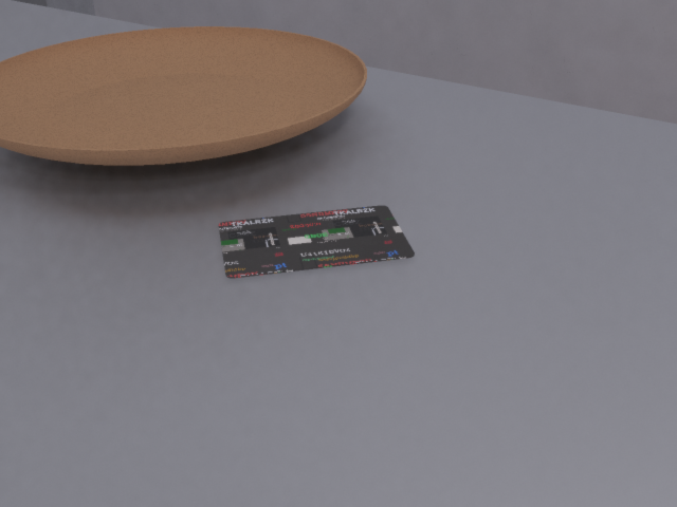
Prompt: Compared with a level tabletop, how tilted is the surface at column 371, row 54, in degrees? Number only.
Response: 90

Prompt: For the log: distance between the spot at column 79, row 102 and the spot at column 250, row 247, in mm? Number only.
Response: 250

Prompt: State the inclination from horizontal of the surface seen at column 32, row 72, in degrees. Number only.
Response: 33

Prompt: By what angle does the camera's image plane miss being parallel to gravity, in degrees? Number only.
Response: 30

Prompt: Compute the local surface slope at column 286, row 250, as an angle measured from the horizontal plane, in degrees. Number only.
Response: 0

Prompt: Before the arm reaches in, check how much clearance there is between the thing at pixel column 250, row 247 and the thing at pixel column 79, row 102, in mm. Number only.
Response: 46

